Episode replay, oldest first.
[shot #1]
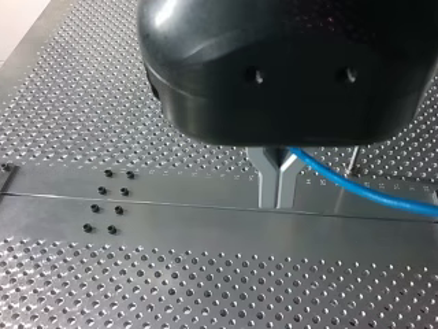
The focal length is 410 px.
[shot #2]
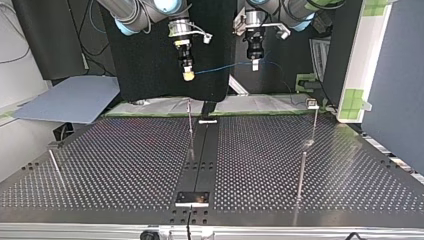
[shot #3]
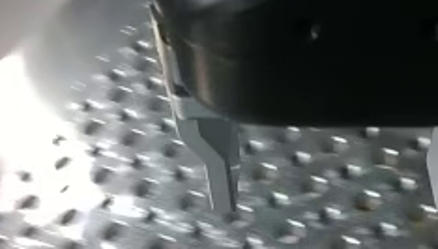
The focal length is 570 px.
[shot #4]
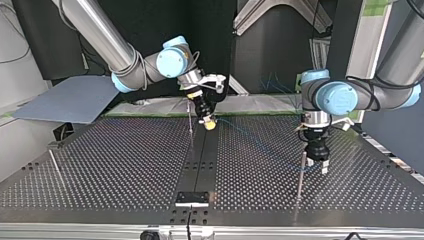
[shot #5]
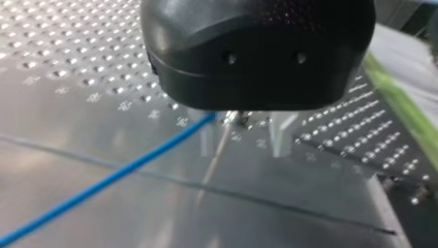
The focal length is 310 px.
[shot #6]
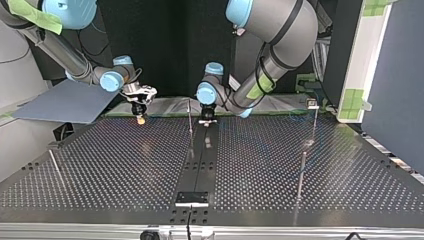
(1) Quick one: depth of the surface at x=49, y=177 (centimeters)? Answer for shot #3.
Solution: Approx. 23.5 cm.
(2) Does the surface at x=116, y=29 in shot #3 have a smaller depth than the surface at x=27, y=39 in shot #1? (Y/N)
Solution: Y.
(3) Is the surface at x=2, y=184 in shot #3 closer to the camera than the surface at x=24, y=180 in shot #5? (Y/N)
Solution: N.
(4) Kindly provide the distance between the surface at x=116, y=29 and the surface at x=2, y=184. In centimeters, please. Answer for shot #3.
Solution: Approx. 9.7 cm.
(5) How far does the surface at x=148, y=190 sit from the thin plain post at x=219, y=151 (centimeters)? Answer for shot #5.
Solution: Approx. 5.9 cm.
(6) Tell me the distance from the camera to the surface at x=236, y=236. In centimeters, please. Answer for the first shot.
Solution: Approx. 51.1 cm.
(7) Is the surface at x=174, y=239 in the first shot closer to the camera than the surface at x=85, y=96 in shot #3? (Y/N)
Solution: N.
